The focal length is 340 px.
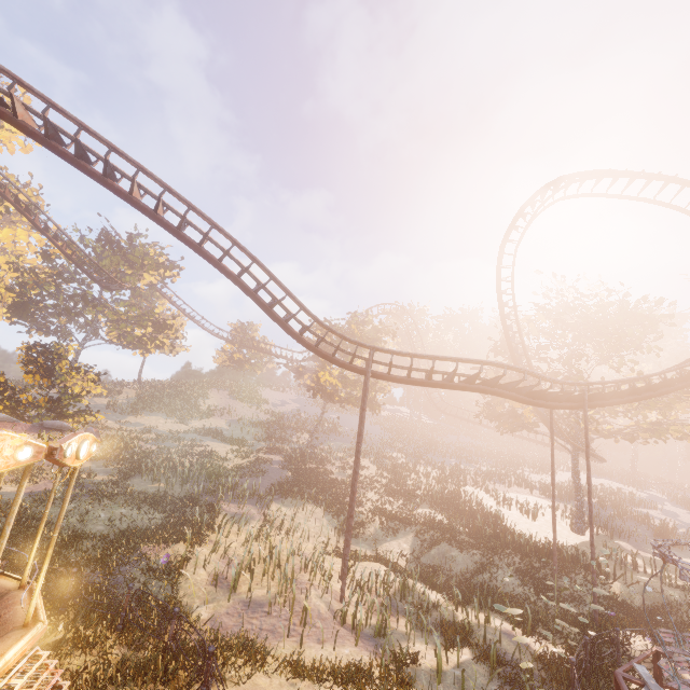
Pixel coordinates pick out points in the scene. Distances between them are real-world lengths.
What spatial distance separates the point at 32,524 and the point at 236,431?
26.1 m

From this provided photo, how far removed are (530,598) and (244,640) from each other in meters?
13.6

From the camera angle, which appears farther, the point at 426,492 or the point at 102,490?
the point at 426,492

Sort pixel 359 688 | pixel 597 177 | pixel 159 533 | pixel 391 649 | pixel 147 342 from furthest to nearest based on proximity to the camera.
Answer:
pixel 147 342, pixel 597 177, pixel 159 533, pixel 391 649, pixel 359 688

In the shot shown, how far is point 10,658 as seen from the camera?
235 inches

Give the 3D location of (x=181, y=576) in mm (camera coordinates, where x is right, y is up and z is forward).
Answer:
(-5703, -8075, 12047)

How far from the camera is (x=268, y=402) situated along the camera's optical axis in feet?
185

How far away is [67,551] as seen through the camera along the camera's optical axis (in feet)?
42.0

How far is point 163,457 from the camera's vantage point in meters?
25.6

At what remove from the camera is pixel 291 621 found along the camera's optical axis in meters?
10.4

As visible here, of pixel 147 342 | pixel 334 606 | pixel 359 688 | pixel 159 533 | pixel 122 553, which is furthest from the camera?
pixel 147 342

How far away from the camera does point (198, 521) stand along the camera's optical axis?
1702 centimetres

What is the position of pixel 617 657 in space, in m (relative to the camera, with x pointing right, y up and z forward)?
(9.11, -10.45, 11.55)

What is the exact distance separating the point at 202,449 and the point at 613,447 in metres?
82.4

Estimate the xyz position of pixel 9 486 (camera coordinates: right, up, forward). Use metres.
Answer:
(-16.72, -7.06, 17.17)

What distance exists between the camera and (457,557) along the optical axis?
60.5 feet

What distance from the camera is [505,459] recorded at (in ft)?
164

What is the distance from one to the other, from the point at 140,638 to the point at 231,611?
249cm

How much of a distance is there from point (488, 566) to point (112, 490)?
20.5 m

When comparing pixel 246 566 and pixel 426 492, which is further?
pixel 426 492

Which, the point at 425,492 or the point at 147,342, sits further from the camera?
the point at 147,342

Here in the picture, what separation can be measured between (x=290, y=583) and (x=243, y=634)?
3.00 metres

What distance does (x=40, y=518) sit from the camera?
1397cm
